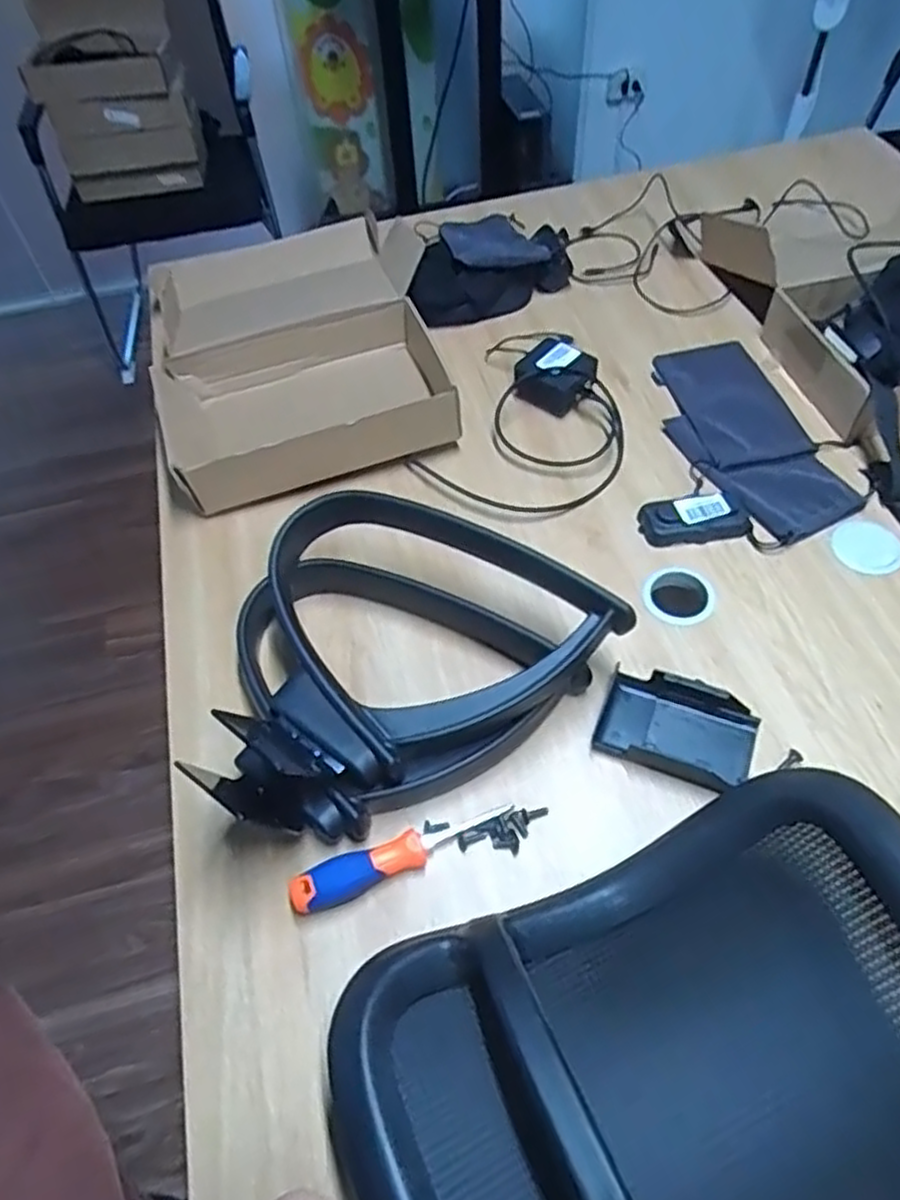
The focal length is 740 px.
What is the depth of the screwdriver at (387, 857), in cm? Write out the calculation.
Edges: (288, 892), (512, 807)
True size across the line of sight ≈ 18.6 cm
Size in pixels = √((512 − 288)² + (892 − 807)²) = 240 px
Depth = focal length × true size ÷ size in pixels = 740 × 18.6 ÷ 240 = 57.4 cm
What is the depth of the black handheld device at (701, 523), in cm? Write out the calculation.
Edges: (638, 531), (747, 515)
True size across the line of sight ≈ 11.3 cm
Size in pixels = √((747 − 638)² + (531 − 515)²) = 110 px
Depth = focal length × true size ÷ size in pixels = 740 × 11.3 ÷ 110 = 76.0 cm
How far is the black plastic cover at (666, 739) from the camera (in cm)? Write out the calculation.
Edges: (604, 701), (753, 753)
True size across the line of sight ≈ 13.3 cm
Size in pixels = √((753 − 604)² + (753 − 701)²) = 158 px
Depth = focal length × true size ÷ size in pixels = 740 × 13.3 ÷ 158 = 62.3 cm
